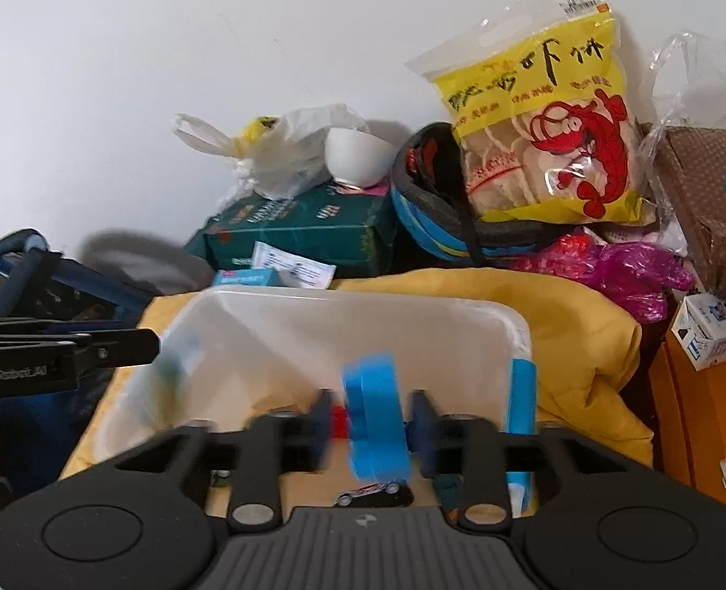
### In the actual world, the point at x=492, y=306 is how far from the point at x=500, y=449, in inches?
7.5in.

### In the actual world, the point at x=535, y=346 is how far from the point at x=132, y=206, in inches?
36.6in.

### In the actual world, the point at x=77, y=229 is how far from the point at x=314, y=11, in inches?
37.3in.

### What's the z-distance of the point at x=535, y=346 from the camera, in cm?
33.0cm.

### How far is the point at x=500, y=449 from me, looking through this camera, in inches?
3.1in.

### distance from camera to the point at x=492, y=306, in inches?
10.1in.

